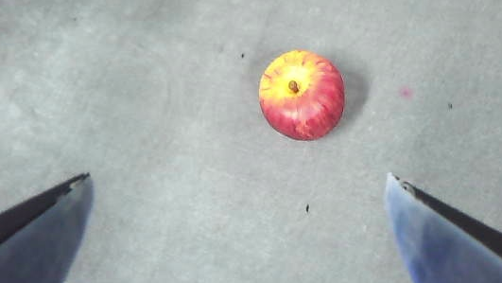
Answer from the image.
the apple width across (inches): 3
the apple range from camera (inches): 13
